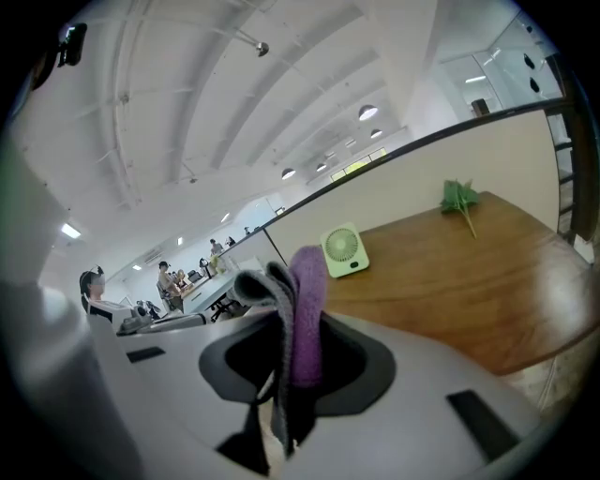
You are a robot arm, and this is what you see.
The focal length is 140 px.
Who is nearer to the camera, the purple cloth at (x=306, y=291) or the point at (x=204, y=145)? The purple cloth at (x=306, y=291).
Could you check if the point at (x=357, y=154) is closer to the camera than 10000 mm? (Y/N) Y.
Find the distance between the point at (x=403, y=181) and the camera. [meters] 0.479 m.
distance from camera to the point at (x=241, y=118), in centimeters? 261.6 cm.
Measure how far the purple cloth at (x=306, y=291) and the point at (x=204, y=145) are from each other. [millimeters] 4234 mm.
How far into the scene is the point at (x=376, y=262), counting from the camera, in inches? 16.2 in.
